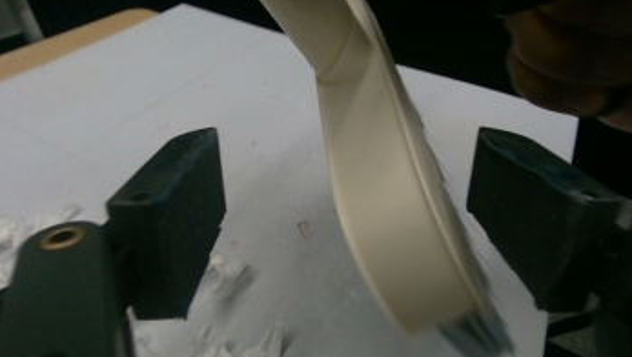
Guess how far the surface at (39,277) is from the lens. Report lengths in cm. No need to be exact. About 6 cm from the camera.
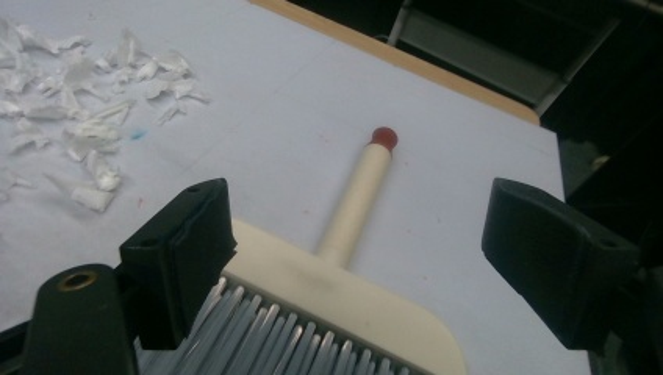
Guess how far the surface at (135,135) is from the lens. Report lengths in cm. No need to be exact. About 24 cm from the camera.
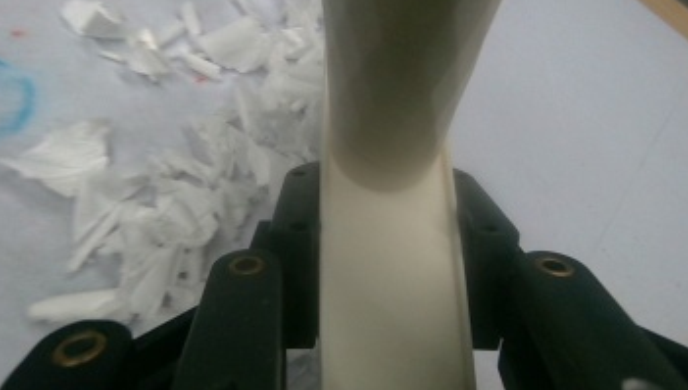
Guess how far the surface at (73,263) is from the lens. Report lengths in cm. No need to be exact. About 14 cm from the camera.
